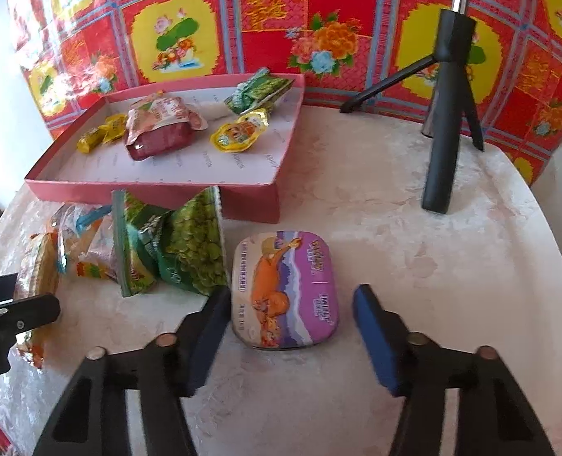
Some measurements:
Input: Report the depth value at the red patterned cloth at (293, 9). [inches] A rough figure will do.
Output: About 7 inches
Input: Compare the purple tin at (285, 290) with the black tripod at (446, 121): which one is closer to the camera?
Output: The purple tin
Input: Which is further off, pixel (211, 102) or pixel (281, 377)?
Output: Pixel (211, 102)
